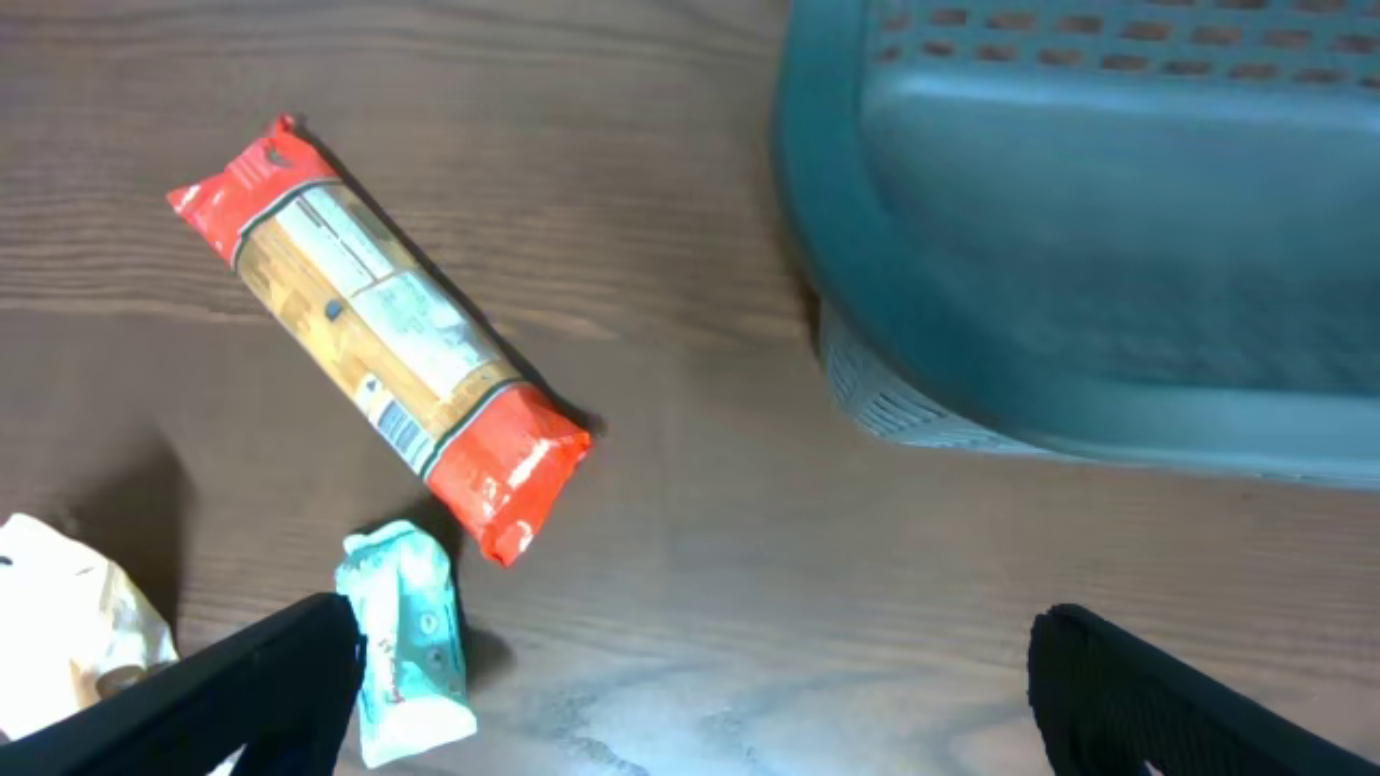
(1) Would tapping the teal pack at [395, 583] from the left move it closer to the middle of the image?
(A) no (B) yes
Solution: (B)
(2) Rejecting the object shown higher in the frame, which of the red-ended packet at [471, 423] or the teal pack would be chosen?
(A) the teal pack (B) the red-ended packet
Solution: (A)
(3) To centre the teal pack in a zoomed-in view, which direction should the view window pan, left or right?
(A) right (B) left
Solution: (B)
